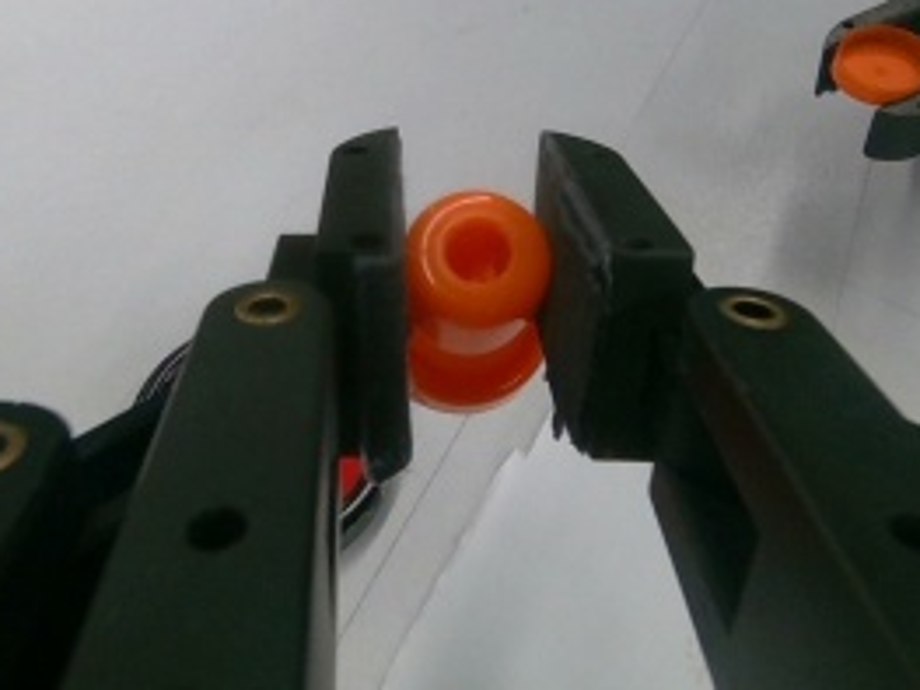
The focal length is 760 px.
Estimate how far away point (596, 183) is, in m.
0.09
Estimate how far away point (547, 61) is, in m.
0.33
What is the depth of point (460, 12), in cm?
34.2
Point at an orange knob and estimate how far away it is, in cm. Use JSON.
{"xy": [473, 243], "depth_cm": 10.1}
